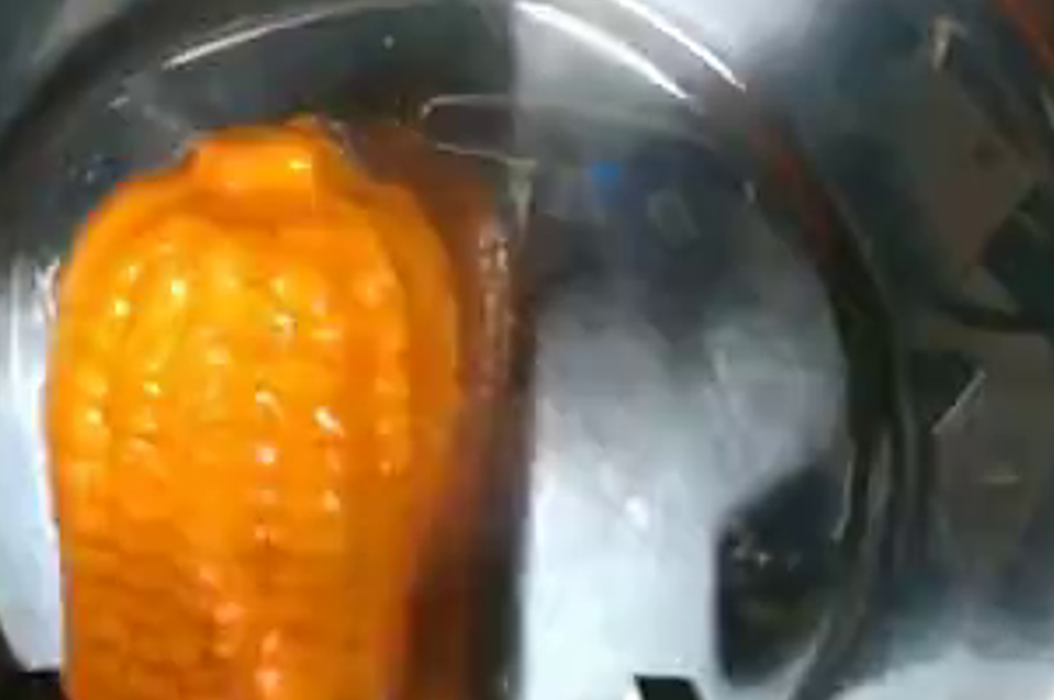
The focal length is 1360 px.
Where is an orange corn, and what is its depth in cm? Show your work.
Location: (250, 516)
Edges: (61, 596), (414, 596)
Apparent size = 414 − 61 = 353 px
Real size ≈ 3.8 cm
Depth = focal length × real size ÷ apparent size = 1360 × 3.8 ÷ 353 = 14.6 cm
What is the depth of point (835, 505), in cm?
16.9
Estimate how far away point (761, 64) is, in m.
0.165
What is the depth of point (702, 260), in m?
0.168
